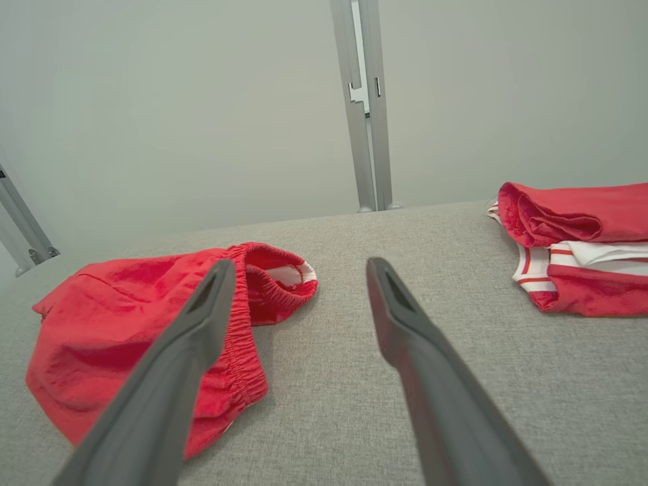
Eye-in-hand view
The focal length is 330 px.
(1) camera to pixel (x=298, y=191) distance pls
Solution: Pixel (x=298, y=191) has a depth from the camera of 30.2 in.
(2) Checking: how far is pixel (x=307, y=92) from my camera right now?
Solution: Pixel (x=307, y=92) has a depth from the camera of 25.9 in.
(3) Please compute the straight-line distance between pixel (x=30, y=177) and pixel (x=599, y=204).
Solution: The distance of pixel (x=30, y=177) from pixel (x=599, y=204) is about 46.3 in.
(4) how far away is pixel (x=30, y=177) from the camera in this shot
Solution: The z-distance from the camera to pixel (x=30, y=177) is 32.6 in.
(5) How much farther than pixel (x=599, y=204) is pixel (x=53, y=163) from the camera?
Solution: Along the optical axis, pixel (x=53, y=163) is offset behind pixel (x=599, y=204) by 20.5 in.
